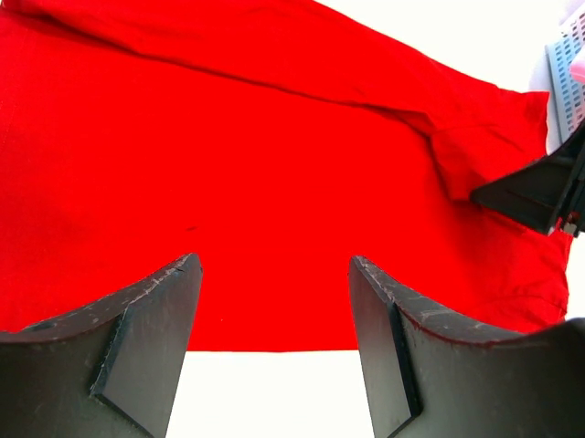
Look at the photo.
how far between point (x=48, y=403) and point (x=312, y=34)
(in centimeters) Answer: Approx. 36.2cm.
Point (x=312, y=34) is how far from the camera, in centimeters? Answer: Approx. 34.5cm.
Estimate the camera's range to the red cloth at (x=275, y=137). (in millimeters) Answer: Approx. 305mm.
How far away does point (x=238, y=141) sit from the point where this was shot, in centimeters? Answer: Approx. 28.8cm.
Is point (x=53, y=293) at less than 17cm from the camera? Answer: No.
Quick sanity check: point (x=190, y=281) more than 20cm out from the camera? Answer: No.
